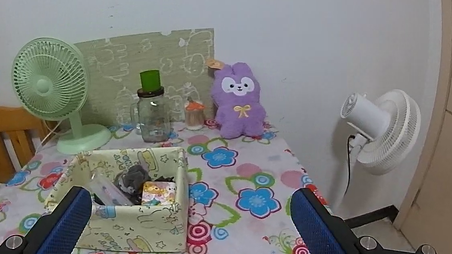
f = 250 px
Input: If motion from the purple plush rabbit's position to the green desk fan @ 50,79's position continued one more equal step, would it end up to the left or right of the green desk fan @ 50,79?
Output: Left
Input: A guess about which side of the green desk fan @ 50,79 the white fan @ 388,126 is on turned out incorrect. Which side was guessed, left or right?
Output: Left
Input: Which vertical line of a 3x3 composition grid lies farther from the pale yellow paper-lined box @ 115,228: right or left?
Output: Right
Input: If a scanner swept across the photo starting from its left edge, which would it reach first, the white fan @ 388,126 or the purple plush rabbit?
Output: The purple plush rabbit
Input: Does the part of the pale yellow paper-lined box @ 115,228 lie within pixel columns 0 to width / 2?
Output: Yes
